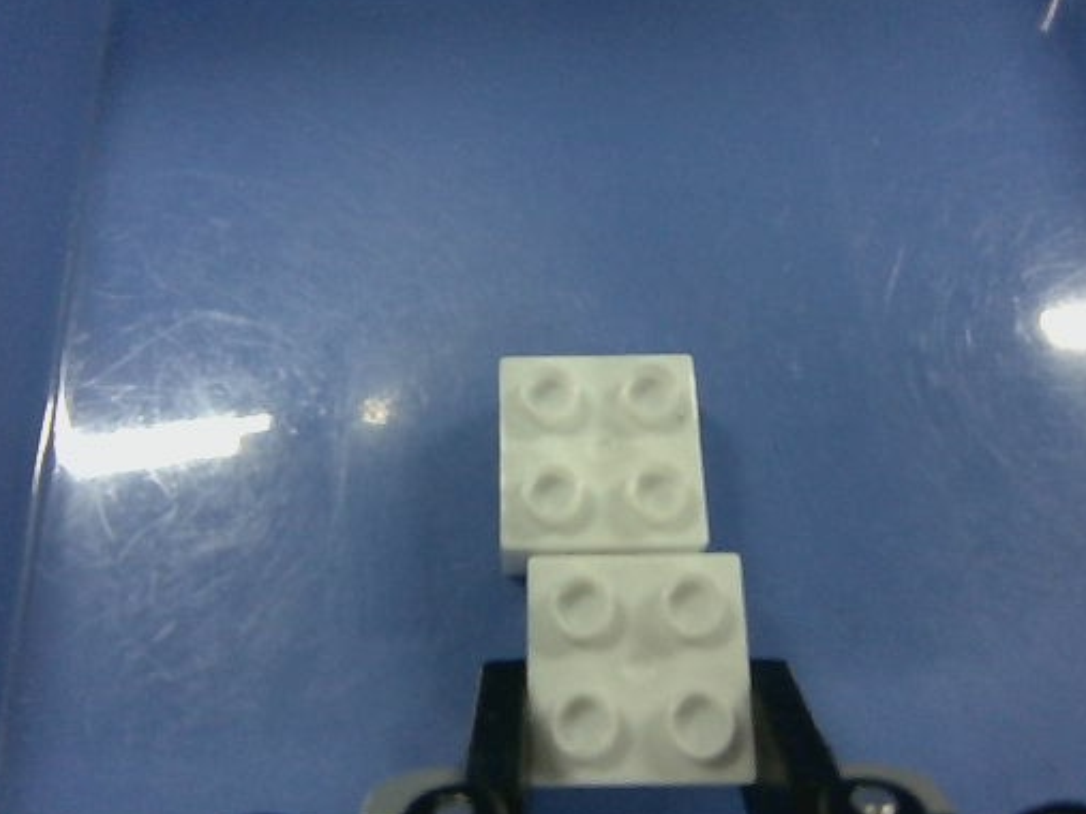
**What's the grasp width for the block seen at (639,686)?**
About 1.2 inches.

